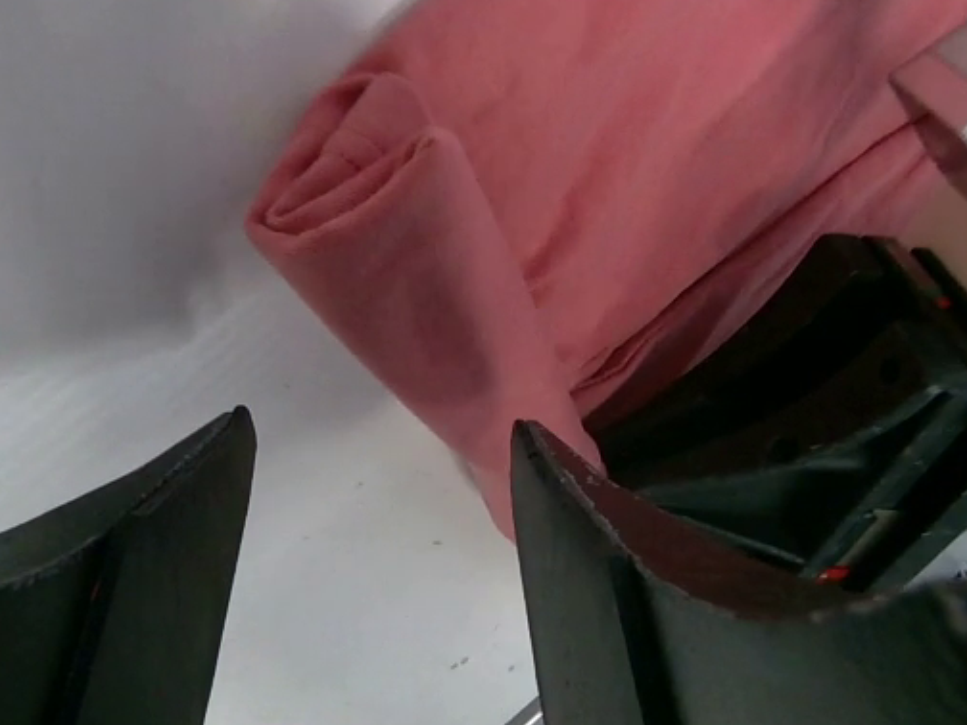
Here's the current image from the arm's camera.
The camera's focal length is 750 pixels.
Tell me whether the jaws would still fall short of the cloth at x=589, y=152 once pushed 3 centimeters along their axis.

Yes.

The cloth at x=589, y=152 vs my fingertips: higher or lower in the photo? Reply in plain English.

The cloth at x=589, y=152 is higher in the photo.

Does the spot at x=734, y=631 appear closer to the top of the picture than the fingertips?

No.

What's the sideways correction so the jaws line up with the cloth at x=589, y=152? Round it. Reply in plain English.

The lateral offset of the cloth at x=589, y=152 from the gripper fingertips is 0.05 meters right.

